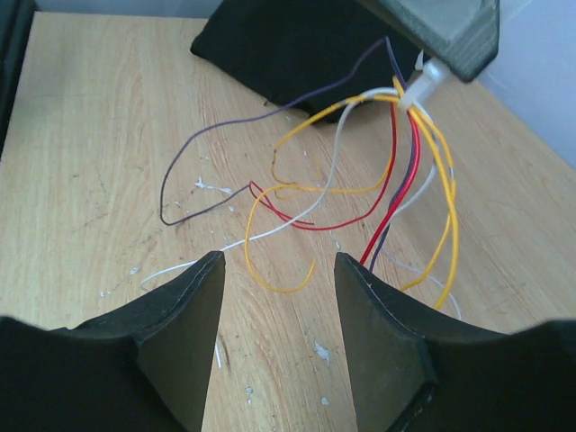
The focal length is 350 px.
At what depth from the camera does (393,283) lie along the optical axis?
0.332 metres

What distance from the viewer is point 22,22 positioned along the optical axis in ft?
1.645

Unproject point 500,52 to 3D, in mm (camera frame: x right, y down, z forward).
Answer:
(376, -295, 623)

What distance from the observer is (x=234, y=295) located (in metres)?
0.296

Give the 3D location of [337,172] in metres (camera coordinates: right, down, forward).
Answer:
(0.056, -0.054, 0.417)

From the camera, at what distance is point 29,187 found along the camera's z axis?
1.072 ft

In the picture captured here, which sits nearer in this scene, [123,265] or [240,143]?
[123,265]

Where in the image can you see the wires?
(391, 169)

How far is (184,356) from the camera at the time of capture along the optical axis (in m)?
0.095

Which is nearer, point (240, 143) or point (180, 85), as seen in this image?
point (240, 143)

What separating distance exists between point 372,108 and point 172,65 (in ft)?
0.962

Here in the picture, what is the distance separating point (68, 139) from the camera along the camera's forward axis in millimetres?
374

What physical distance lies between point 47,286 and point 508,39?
0.754 meters

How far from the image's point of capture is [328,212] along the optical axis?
37.4cm

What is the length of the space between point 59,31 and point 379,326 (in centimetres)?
62.4

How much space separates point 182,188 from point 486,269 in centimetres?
32.2

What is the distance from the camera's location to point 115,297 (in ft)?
0.906

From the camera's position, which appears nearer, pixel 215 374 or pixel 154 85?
pixel 215 374
